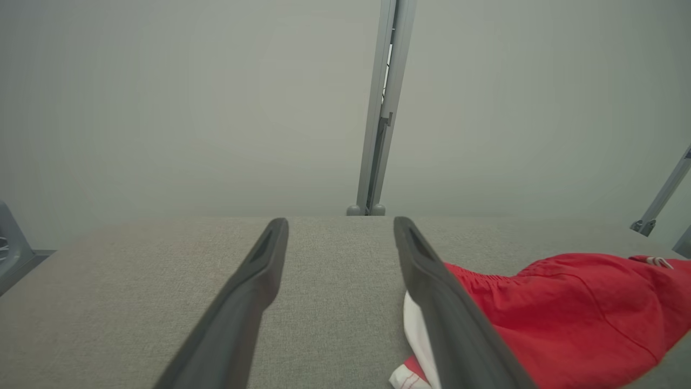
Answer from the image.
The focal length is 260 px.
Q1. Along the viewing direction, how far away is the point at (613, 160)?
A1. 78.9cm

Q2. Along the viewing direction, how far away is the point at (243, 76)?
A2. 56.9cm

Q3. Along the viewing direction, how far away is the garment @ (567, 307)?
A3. 23.1cm

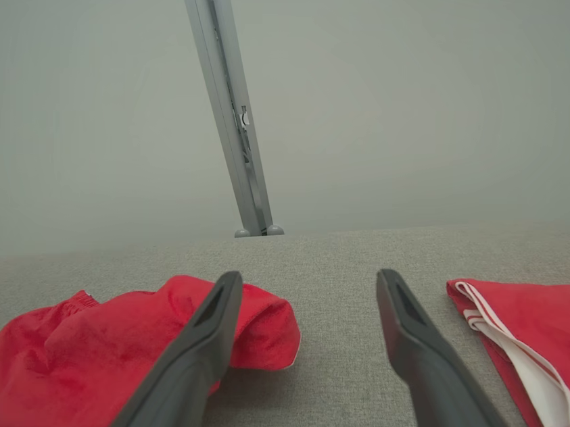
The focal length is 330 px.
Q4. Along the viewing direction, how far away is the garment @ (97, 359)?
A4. 21.9cm

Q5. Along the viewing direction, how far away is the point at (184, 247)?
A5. 46.7cm

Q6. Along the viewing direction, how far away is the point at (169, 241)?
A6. 82.7cm

